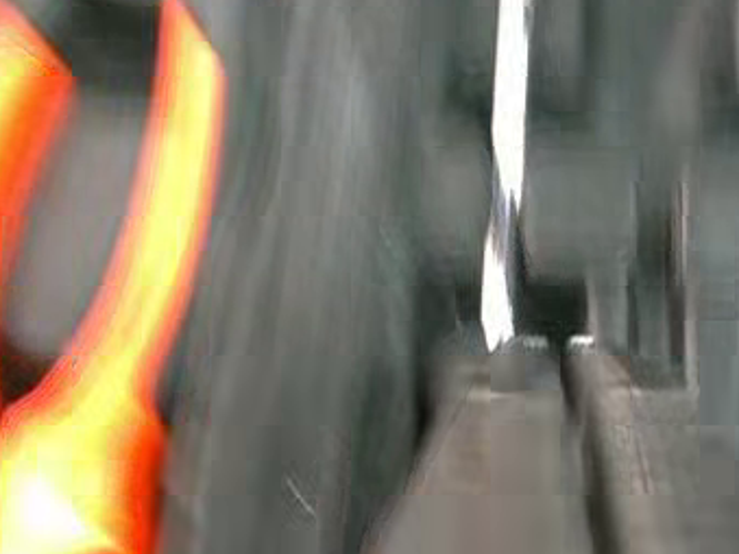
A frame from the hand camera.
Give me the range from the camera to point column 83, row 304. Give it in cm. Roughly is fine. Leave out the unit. 13
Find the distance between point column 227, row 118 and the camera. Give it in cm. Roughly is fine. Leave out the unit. 13
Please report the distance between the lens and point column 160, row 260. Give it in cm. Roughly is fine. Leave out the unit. 13
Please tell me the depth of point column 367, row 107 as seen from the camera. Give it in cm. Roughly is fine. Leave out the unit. 13
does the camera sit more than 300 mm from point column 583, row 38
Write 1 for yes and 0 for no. 0
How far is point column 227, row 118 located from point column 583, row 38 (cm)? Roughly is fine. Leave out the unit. 6
